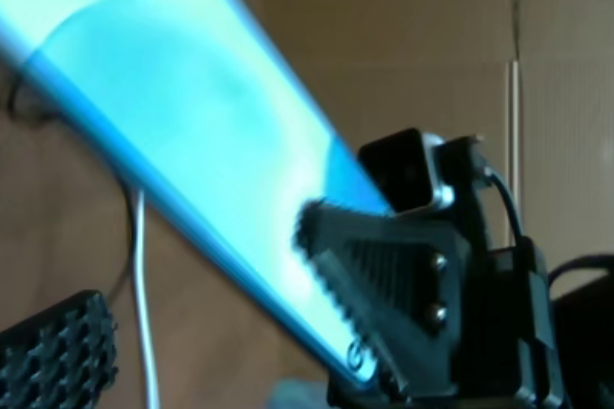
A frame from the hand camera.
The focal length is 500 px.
how far should the hand go to the side and up or down to be in front of the phone seen at (111, 13)
Report lengths in cm. Count right and up as positive. -> [-5.9, +4.8]
